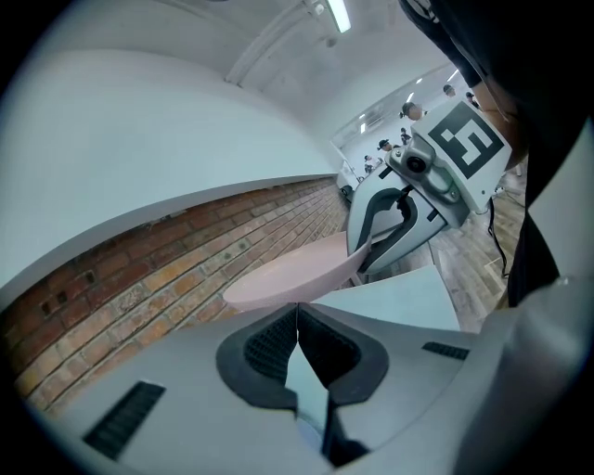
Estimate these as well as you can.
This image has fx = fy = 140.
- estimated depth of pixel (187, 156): 40.1 cm.
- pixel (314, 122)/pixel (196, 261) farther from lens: Pixel (314, 122).
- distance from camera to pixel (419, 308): 31.2 cm.
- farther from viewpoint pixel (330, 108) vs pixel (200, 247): Pixel (330, 108).
